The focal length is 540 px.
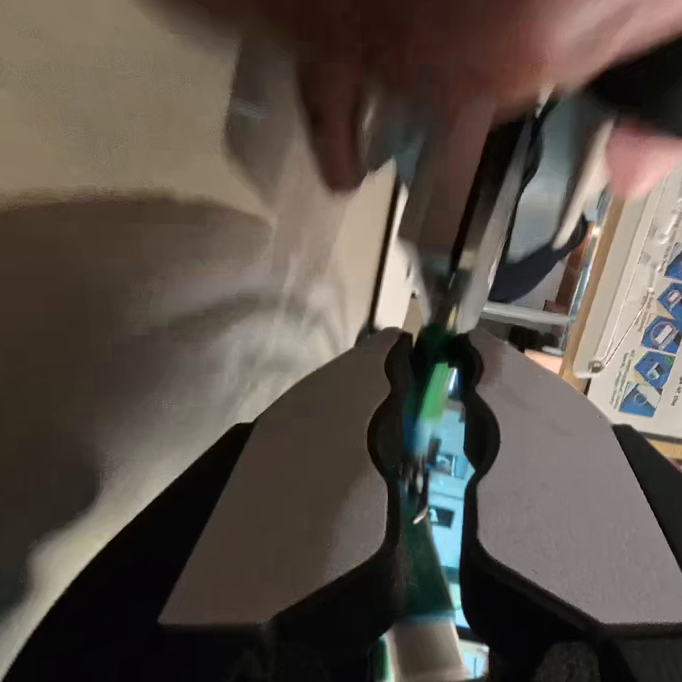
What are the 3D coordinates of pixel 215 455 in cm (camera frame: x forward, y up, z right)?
(9.3, -1.9, -1.9)

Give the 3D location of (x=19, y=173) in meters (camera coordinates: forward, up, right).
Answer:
(0.068, 0.018, -0.034)

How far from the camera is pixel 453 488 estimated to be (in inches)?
164.48

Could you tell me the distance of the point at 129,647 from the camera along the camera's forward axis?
0.065 metres

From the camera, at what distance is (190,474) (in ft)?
0.293

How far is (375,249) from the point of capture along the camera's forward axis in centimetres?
27.6

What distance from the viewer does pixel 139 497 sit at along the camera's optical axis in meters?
0.109

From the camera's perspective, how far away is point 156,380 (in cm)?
10.5

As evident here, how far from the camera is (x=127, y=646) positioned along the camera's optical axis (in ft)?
0.214

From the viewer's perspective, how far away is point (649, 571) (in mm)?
62

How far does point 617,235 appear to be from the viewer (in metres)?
0.369

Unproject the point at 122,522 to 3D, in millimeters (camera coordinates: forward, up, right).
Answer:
(106, -34, -38)
